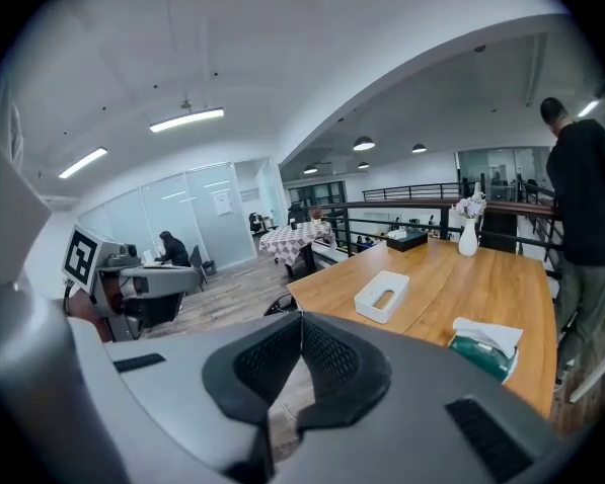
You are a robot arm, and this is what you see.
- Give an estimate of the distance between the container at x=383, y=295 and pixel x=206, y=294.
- Approx. 2.83 metres.
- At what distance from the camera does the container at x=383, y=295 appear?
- Approx. 0.54 metres.
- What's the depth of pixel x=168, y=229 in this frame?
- Approx. 2.80 metres.
